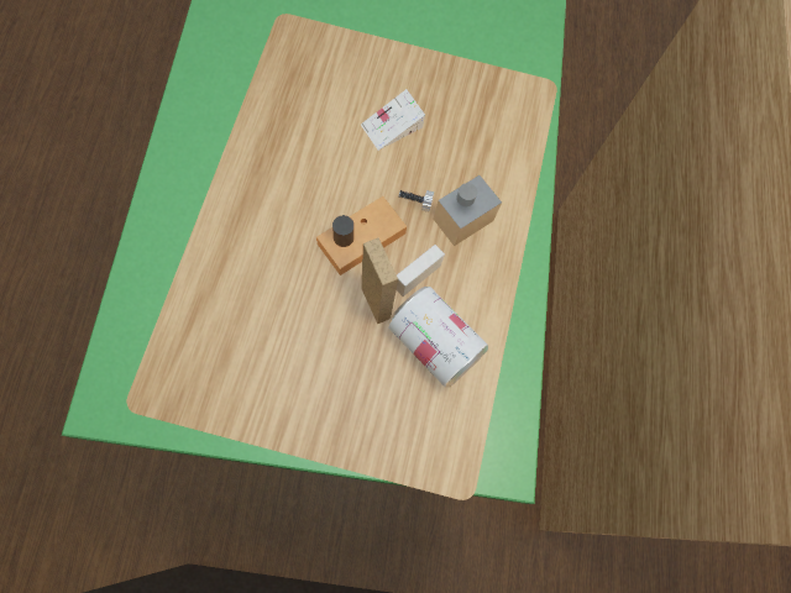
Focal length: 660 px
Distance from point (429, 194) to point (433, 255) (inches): 4 inches
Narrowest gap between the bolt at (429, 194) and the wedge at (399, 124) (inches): 3 inches
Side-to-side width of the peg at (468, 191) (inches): 1 inch
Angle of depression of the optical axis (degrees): 71°
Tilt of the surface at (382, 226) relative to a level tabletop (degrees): 0°
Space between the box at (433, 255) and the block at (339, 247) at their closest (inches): 2 inches
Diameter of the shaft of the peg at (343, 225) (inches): 1 inch
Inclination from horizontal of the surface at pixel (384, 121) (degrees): 23°
